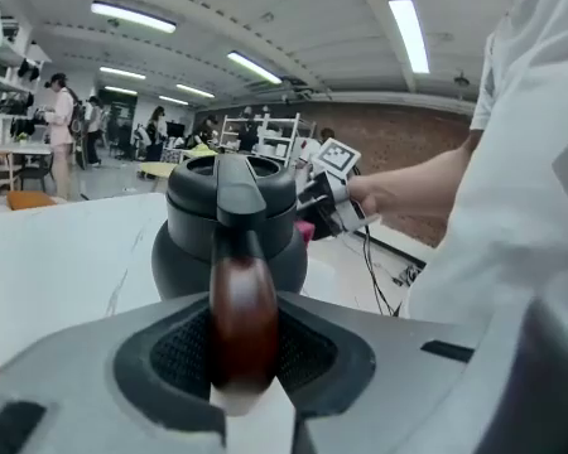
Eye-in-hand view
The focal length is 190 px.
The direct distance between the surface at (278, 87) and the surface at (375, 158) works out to 2.81m.
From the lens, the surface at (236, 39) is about 1.98m away.
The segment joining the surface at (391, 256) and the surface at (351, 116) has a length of 2.74m.
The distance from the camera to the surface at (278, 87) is 3.90m.
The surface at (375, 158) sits 3.36m from the camera.
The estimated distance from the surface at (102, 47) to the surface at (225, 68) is 3.02m.
